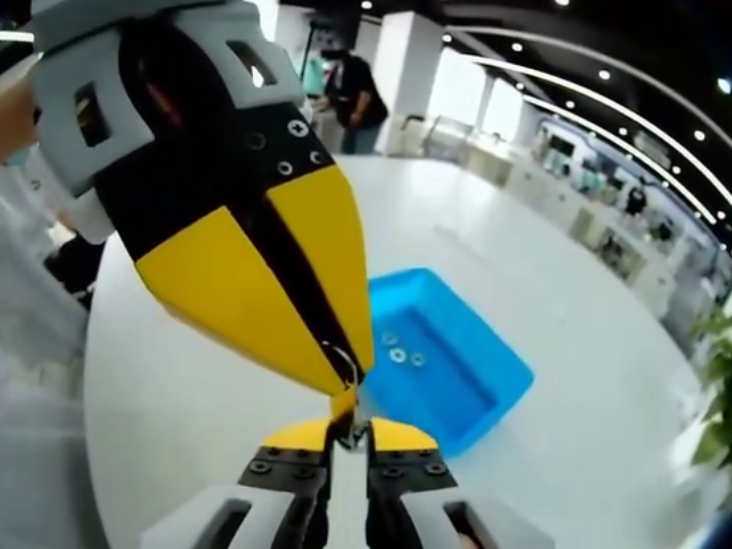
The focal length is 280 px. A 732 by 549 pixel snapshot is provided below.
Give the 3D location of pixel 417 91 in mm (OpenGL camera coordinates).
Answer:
(729, 2449, -3174)

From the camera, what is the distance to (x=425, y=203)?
629 mm

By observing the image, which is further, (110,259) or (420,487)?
(110,259)

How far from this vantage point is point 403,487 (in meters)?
0.06

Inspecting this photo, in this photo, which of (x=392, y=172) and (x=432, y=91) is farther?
(x=432, y=91)

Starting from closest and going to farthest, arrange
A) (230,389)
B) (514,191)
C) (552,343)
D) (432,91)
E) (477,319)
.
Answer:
(230,389), (477,319), (552,343), (514,191), (432,91)

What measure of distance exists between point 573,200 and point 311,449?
7.758 feet

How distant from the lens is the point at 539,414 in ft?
0.80

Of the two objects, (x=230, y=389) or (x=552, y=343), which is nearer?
(x=230, y=389)

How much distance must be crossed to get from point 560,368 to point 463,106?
180.02 inches

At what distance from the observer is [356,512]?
15.0 cm

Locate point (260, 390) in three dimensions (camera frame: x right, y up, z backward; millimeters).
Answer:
(-89, -99, -214)

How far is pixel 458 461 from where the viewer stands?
195 mm

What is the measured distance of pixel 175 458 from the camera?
143 millimetres

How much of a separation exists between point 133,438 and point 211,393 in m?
0.09

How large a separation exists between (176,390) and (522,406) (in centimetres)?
34.2

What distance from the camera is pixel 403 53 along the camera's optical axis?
8.915 feet

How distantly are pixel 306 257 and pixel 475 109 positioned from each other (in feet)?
16.34

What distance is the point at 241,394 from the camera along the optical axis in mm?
206

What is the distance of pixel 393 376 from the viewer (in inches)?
8.38

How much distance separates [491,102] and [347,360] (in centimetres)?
518.5

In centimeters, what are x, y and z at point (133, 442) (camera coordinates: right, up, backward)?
(-18.4, -13.4, -13.6)

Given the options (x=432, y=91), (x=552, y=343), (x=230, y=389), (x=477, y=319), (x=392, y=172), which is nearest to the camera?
(x=230, y=389)
